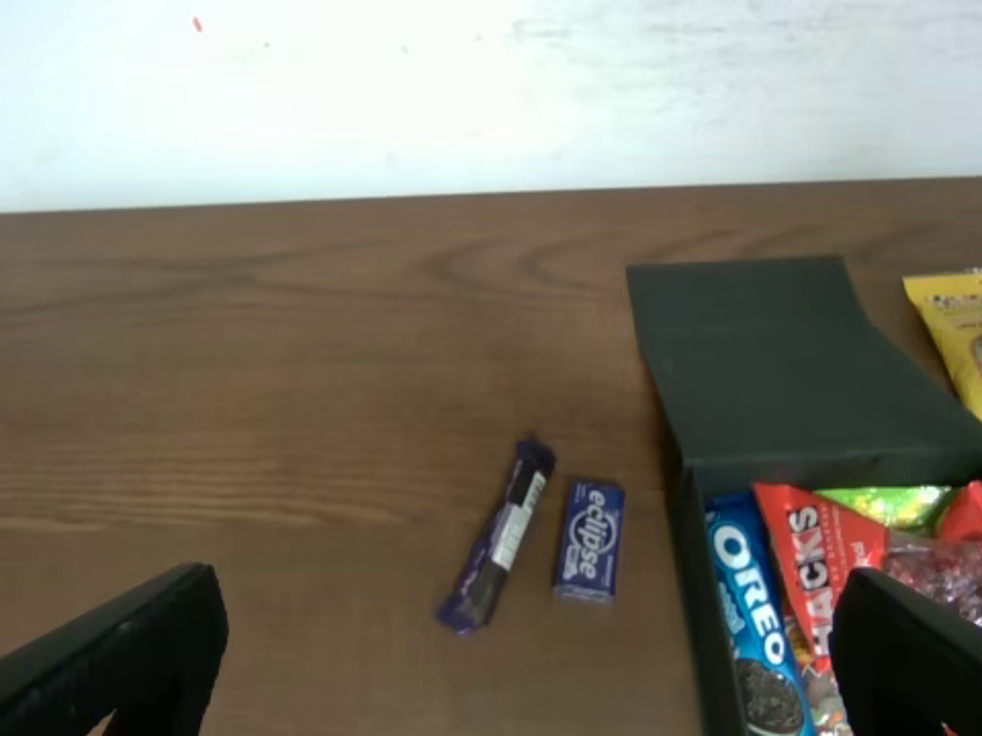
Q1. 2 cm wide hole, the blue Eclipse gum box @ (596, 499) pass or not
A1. no

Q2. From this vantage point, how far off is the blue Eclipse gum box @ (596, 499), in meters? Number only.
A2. 0.464

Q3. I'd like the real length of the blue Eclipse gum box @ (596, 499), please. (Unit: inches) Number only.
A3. 3.2

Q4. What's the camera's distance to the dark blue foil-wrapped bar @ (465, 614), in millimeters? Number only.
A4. 424

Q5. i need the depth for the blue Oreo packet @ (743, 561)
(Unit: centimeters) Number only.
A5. 41.7

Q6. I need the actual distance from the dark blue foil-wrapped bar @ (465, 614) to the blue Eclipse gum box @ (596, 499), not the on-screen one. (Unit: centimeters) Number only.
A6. 11.7

